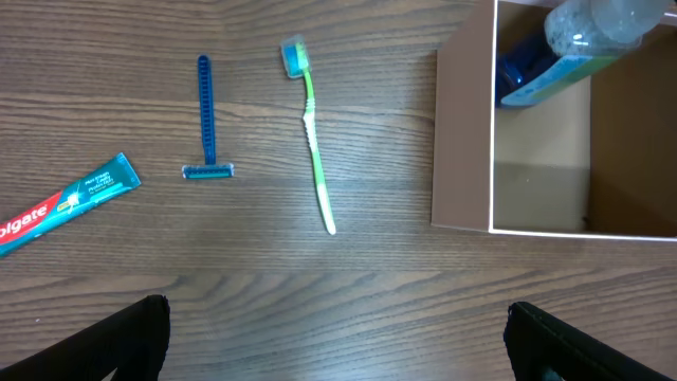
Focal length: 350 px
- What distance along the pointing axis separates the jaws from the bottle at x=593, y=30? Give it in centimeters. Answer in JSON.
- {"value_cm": 19.6}
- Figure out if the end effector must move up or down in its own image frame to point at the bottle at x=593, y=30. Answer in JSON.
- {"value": "up"}
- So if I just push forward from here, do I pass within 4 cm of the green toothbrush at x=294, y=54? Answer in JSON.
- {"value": false}
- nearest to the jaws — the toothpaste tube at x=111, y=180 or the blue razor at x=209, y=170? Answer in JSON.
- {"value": "blue razor"}
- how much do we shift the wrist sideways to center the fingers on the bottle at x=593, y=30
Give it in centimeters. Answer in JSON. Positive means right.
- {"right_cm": 18.0}
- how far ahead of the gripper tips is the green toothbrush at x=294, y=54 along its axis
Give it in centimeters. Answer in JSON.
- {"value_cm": 27.6}
